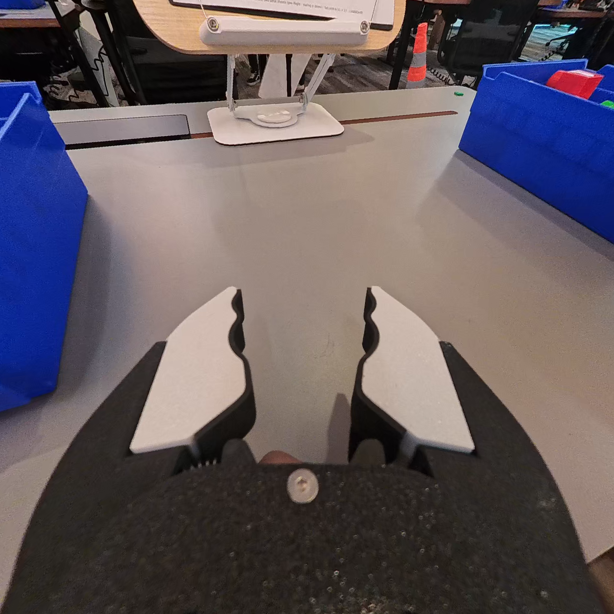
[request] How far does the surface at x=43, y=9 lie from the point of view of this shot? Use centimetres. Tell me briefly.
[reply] The z-distance from the camera to the surface at x=43, y=9 is 151.9 centimetres.
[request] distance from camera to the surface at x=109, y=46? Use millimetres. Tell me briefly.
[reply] Seen from the camera, the surface at x=109, y=46 lies at a depth of 1203 millimetres.
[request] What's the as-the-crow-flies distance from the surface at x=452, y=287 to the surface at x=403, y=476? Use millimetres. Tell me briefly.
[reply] As the crow flies, the surface at x=452, y=287 to the surface at x=403, y=476 is 233 millimetres.
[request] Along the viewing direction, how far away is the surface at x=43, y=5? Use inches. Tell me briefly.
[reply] The surface at x=43, y=5 has a depth from the camera of 62.9 inches.
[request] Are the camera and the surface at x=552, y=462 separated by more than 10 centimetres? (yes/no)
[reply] yes
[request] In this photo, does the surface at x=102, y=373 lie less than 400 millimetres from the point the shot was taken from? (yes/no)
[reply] yes
